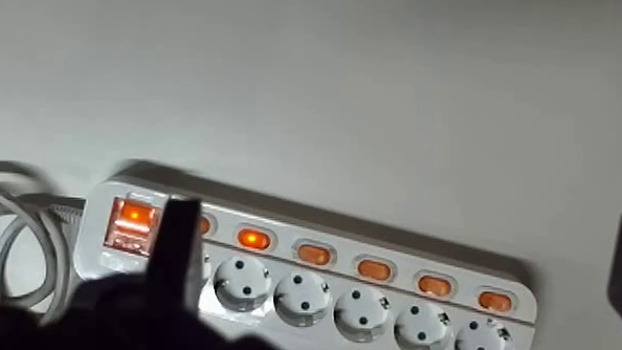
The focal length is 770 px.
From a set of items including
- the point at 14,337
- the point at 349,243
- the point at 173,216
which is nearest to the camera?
the point at 14,337

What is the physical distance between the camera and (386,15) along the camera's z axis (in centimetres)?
54.5

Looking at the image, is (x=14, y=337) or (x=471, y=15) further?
(x=471, y=15)

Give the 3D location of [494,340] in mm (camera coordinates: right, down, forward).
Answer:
(126, 113, 542)

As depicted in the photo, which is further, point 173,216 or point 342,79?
point 342,79

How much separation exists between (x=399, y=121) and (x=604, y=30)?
0.157m

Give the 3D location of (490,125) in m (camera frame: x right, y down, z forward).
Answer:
(0.127, -0.036, 0.554)

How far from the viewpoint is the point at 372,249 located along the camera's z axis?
1.719 feet

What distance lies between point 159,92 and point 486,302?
269mm

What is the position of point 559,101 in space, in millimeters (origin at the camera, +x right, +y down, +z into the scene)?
(176, -53, 554)

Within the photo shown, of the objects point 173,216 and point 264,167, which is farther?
point 264,167

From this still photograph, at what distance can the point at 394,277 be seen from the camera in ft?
1.725

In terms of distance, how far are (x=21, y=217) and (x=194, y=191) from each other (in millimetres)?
120

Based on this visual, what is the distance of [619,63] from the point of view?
1.814 feet

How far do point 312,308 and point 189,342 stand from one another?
17.39 inches

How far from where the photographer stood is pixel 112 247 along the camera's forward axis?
0.516m

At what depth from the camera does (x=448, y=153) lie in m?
0.555

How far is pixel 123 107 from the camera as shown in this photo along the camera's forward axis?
0.546 meters

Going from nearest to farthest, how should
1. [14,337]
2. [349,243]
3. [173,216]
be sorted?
[14,337] → [173,216] → [349,243]

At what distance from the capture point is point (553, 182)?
0.560 metres

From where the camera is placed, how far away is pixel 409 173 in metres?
0.556

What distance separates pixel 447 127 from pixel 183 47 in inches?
7.75

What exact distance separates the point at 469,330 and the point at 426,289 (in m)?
0.045
